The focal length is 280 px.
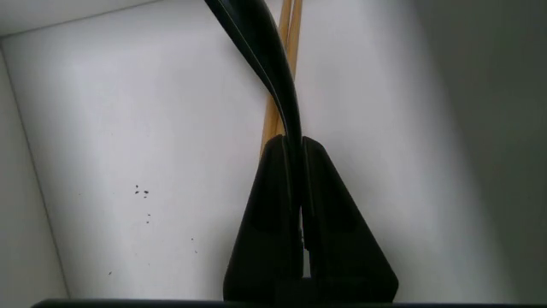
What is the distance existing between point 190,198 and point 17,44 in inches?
5.37

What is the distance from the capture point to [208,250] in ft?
0.505

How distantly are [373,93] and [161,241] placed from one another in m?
0.147

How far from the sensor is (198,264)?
0.153m

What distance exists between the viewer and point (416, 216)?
0.512 feet

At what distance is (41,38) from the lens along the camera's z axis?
164mm

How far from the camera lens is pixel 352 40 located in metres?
0.164

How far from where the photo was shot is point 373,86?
161mm

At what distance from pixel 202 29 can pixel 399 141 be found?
0.132 m

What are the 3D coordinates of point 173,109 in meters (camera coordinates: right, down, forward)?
(-0.057, -0.025, 0.159)

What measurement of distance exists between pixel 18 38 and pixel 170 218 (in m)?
0.139

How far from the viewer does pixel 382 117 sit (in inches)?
6.29

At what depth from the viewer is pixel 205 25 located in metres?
0.164

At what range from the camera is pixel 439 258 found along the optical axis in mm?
155

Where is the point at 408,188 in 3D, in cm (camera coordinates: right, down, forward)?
(7.7, 2.1, 15.8)

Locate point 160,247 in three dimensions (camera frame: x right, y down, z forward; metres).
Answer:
(-0.063, 0.053, 0.155)
